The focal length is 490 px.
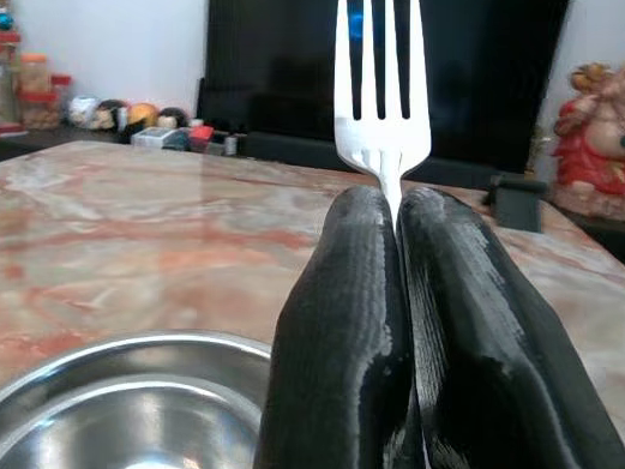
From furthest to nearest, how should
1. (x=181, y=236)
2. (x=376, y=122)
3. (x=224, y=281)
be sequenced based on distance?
(x=181, y=236) → (x=224, y=281) → (x=376, y=122)

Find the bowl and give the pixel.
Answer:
[102,436]

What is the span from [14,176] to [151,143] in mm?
764

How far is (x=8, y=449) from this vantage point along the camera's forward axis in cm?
20.2

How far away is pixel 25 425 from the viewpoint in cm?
21.2

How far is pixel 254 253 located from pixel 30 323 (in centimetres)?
21.4

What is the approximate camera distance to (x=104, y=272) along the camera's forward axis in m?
0.433

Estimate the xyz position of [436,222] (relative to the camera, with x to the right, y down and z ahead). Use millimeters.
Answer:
(20, -2, 78)

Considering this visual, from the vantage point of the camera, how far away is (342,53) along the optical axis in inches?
5.27

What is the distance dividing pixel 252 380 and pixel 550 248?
0.499 metres

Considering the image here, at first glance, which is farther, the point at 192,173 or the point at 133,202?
the point at 192,173

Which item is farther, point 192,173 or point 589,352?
point 192,173

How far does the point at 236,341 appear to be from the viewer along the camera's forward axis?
274 millimetres

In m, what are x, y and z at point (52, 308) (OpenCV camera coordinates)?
(-0.198, 0.057, 0.372)

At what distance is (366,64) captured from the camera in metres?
0.129

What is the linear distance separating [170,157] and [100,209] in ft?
1.016

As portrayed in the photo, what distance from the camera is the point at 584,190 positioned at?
139.1 cm

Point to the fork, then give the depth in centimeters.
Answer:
(384, 137), 12.1 centimeters

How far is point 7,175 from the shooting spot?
0.671m
